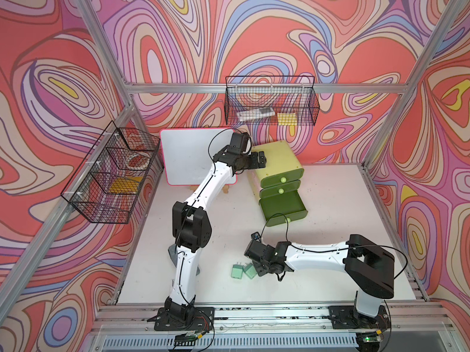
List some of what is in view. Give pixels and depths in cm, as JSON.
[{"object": "green top drawer", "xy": [295, 174], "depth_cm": 92.2}, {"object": "yellow item in left basket", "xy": [121, 185], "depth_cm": 72.9}, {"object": "grey box in back basket", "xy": [247, 114], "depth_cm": 90.6}, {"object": "yellow block in back basket", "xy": [286, 117], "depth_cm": 92.2}, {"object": "aluminium frame rail front", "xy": [128, 321], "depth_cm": 76.0}]
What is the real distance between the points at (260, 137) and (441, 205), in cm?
79.7
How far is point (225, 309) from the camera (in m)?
0.78
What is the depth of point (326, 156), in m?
1.23
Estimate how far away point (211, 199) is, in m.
0.60
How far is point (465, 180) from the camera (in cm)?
67.5
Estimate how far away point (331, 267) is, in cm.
52.4
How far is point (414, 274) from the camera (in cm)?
89.7
